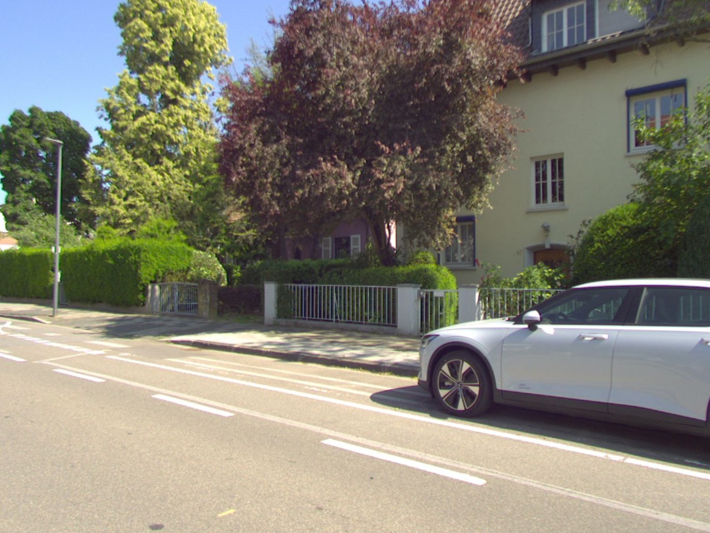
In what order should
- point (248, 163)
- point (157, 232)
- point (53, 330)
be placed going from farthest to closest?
point (157, 232) > point (53, 330) > point (248, 163)

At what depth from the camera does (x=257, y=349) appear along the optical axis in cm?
1158

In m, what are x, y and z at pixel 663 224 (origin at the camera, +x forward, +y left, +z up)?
(10.65, -5.76, 0.76)

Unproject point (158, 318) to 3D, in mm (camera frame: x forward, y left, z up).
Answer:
(19201, 6574, -1711)

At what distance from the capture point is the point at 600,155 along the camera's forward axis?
51.2ft

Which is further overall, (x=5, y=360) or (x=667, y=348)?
(x=5, y=360)

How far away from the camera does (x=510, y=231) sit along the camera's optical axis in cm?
1736

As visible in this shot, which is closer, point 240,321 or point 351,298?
point 351,298

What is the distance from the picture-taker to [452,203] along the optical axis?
13049 mm

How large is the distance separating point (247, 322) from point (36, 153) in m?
29.2

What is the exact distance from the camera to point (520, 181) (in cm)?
1714

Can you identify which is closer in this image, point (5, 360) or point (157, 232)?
point (5, 360)

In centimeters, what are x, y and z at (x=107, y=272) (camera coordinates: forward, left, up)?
(2110, 911, -20)

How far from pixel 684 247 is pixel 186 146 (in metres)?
30.8

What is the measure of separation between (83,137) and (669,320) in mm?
43868

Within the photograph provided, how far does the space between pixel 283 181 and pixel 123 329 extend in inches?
285

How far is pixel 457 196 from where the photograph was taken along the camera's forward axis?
43.2 ft

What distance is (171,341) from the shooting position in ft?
44.9

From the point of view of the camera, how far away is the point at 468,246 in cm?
1855

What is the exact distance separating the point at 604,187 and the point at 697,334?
11.9 meters

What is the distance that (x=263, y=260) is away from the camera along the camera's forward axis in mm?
27351

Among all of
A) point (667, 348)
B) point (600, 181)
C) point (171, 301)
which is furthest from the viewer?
point (171, 301)

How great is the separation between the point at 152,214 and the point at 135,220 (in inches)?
38.0
